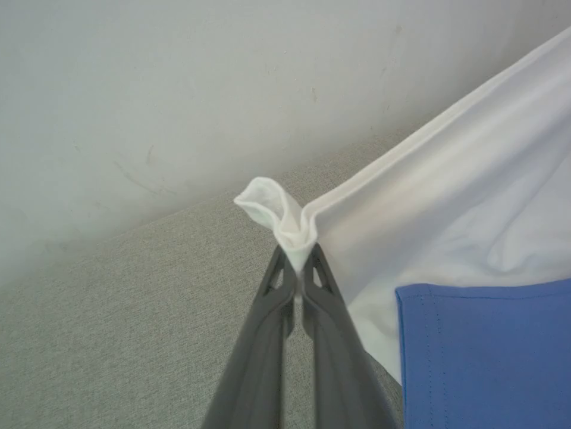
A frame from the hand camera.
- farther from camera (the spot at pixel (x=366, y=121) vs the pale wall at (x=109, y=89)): The spot at pixel (x=366, y=121)
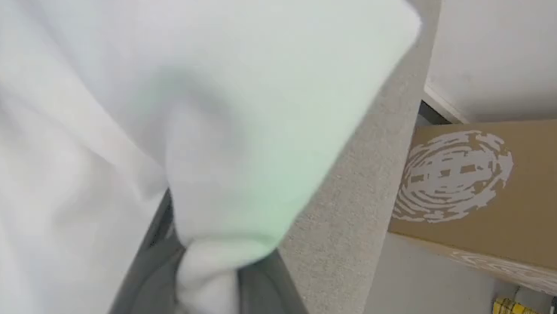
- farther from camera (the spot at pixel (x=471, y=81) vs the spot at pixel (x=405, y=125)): The spot at pixel (x=471, y=81)
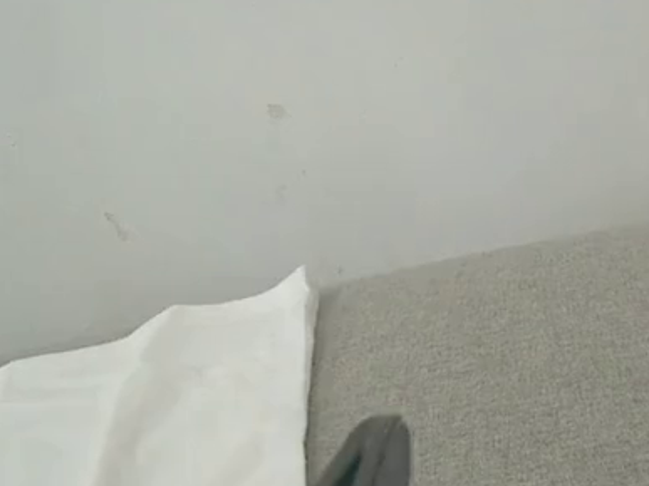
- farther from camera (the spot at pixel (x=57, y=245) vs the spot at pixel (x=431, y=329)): The spot at pixel (x=57, y=245)
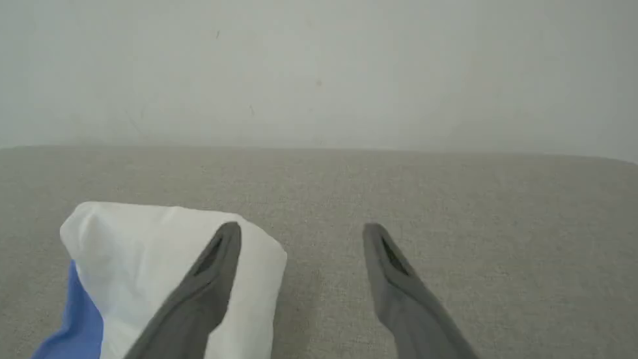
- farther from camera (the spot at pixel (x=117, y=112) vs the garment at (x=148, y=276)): The spot at pixel (x=117, y=112)
